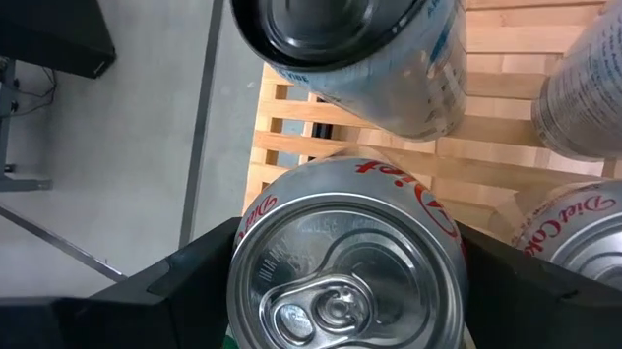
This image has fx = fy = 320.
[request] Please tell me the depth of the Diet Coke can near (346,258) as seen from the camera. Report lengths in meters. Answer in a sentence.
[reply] The depth of the Diet Coke can near (346,258) is 0.077 meters.
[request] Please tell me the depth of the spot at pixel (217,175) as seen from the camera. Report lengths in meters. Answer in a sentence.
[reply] The depth of the spot at pixel (217,175) is 1.553 meters.
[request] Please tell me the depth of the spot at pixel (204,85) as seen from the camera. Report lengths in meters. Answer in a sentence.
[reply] The depth of the spot at pixel (204,85) is 1.598 meters.
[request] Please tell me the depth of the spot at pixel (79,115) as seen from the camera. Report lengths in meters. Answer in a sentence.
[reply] The depth of the spot at pixel (79,115) is 2.062 meters.
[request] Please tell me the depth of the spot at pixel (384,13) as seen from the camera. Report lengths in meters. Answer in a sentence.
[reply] The depth of the spot at pixel (384,13) is 0.068 meters.
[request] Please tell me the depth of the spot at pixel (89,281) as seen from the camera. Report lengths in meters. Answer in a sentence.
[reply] The depth of the spot at pixel (89,281) is 2.026 meters.
